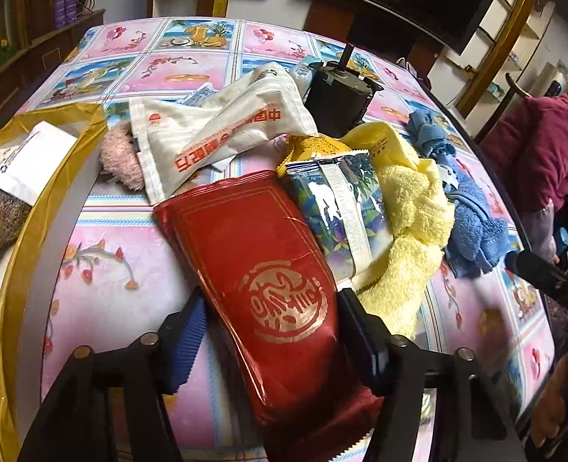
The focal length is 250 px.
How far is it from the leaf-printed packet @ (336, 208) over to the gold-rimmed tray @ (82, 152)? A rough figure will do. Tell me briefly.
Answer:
0.16 m or so.
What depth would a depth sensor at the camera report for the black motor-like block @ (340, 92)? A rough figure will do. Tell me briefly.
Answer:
0.18 m.
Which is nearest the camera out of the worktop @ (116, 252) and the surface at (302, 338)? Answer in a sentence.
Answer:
That's the surface at (302, 338).
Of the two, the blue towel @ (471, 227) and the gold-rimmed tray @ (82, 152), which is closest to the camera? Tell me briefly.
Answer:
Going with the gold-rimmed tray.
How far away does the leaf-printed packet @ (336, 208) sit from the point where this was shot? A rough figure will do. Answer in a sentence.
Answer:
The leaf-printed packet @ (336, 208) sits about 0.14 m away.
